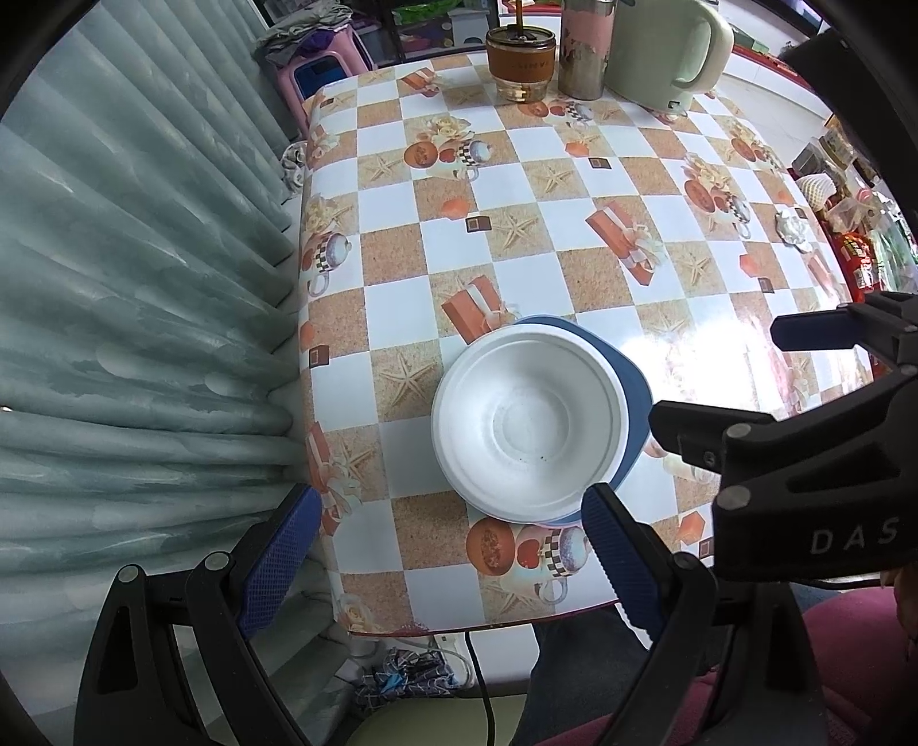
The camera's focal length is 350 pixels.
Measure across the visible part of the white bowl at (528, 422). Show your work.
Real span ≈ 13.3 cm
Opposite edges: (458, 493), (598, 353)
Span in pixels = sqrt((598 - 458)^2 + (493 - 353)^2) = 198 px
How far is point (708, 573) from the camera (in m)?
0.06
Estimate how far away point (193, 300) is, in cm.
52.0
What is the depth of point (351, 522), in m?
0.29
